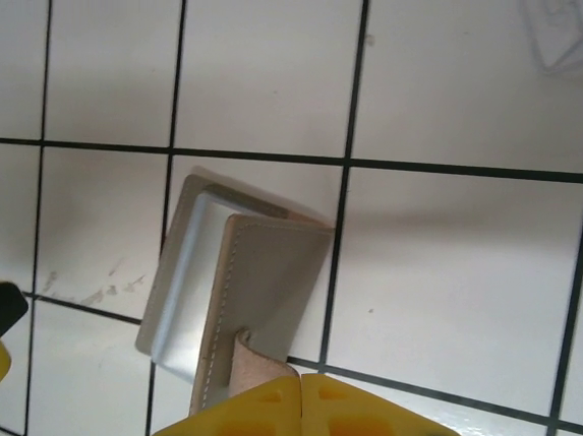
How far from the camera would you say the glossy tile @ x=457, y=268 is? Reply in plain English.
Answer: Its depth is about 174 mm.
Compared to 60 mm, is the glossy tile @ x=457, y=268 wider?
Answer: Yes
